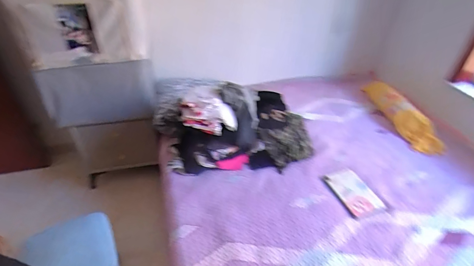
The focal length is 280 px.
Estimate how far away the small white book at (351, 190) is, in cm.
127.1
